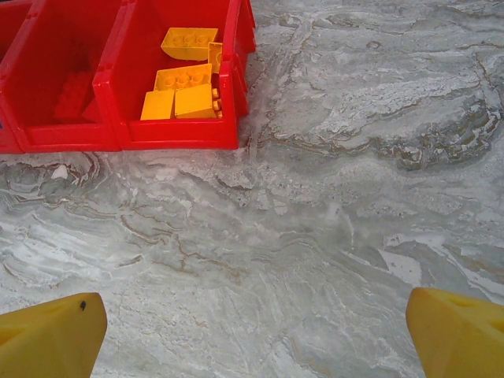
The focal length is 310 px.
distance gripper fingertips→the red three-compartment tray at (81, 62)?
0.410 m
